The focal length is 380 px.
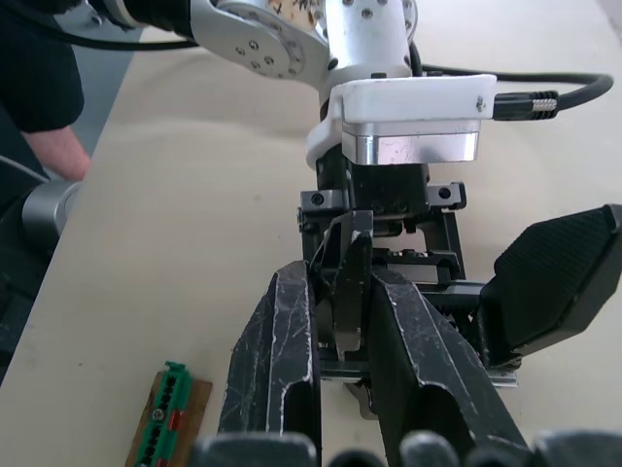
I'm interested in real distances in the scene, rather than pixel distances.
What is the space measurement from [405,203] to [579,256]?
0.07 m

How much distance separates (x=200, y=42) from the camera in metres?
0.21

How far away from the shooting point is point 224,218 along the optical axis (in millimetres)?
220

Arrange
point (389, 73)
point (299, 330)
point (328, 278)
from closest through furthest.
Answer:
1. point (299, 330)
2. point (328, 278)
3. point (389, 73)

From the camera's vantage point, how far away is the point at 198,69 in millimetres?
276

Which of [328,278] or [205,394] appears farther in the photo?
[205,394]

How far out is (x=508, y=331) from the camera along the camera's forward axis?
11.2 cm

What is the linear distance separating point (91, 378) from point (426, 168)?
18.0 centimetres

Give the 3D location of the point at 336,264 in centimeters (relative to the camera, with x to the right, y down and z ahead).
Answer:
(0.6, 0.8, 9.0)

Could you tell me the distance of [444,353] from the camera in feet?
0.21

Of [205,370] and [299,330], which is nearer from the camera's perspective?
[299,330]

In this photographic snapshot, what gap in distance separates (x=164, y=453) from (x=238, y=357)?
0.12m

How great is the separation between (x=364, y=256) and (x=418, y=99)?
0.05 m

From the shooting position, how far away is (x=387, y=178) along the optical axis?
14.9 centimetres

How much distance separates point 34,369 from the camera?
18.0 centimetres

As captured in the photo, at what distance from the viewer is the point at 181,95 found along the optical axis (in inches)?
10.39

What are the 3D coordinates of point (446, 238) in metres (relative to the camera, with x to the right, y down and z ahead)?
(0.059, 0.003, 0.166)

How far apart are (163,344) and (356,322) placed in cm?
13.3

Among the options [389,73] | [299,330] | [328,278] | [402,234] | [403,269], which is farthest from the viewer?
[402,234]

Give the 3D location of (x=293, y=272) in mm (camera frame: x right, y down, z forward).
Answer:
(-4, 9, 88)

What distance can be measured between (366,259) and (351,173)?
74 millimetres

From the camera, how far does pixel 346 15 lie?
17.5cm

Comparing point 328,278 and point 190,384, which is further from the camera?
point 190,384
